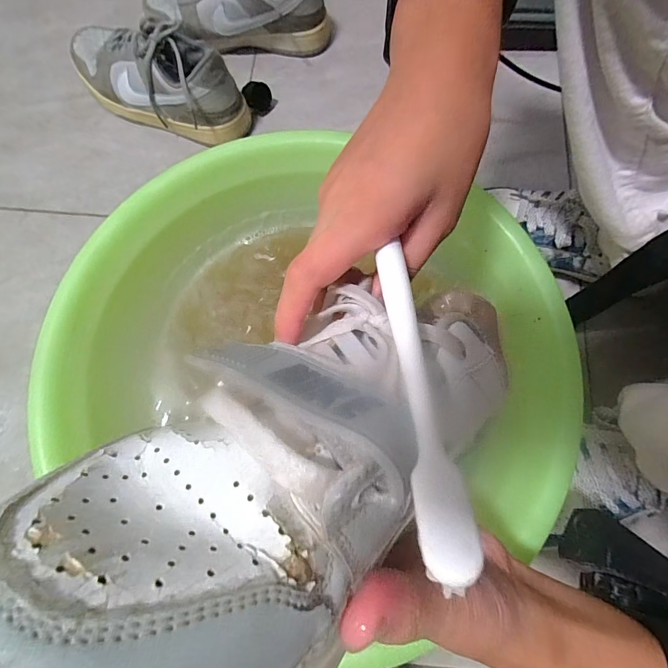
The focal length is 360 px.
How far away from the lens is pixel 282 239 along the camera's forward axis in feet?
1.176

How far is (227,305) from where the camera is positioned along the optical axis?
1.129 ft

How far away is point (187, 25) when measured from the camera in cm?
46.2

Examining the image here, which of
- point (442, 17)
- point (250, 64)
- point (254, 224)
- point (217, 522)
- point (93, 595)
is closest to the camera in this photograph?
point (93, 595)

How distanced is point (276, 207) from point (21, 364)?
12.55 inches

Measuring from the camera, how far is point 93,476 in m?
0.089

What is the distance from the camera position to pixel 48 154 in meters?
0.460

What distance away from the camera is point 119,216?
0.910 ft

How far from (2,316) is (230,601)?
1.582 ft

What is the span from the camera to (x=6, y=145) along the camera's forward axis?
463 millimetres

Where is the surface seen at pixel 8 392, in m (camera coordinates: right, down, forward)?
(-0.334, 0.060, 0.380)

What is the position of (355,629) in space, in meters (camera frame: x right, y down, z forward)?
(0.005, 0.072, 0.089)

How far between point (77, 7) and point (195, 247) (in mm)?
495

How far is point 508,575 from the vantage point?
0.156 meters

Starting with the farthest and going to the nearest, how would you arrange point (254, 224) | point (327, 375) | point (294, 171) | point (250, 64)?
point (250, 64) > point (254, 224) > point (294, 171) > point (327, 375)

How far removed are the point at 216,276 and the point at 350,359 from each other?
25.0 cm

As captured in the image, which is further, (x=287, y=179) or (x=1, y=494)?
(x=1, y=494)

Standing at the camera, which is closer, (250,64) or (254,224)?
(254,224)

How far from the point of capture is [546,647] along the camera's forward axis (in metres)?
0.142

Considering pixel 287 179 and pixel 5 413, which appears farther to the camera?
pixel 5 413

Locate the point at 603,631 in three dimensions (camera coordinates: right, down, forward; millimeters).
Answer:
(115, 127, 153)

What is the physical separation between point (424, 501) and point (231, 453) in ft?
0.166

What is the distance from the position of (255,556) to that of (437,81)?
0.165m
